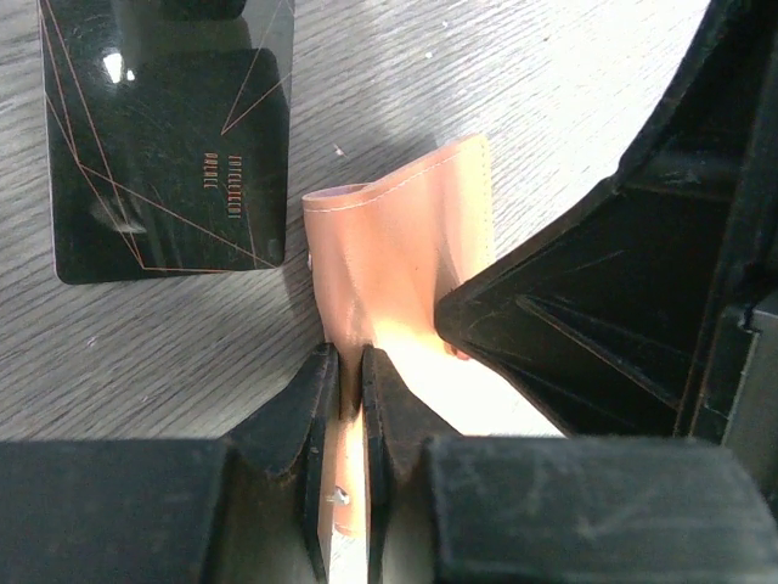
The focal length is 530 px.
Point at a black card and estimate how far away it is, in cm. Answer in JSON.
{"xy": [164, 90], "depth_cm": 10.9}
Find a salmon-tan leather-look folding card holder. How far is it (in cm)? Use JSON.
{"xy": [396, 230], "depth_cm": 14.0}
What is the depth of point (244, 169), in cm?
12.5
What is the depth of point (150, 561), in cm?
3.0
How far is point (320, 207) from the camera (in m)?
0.125
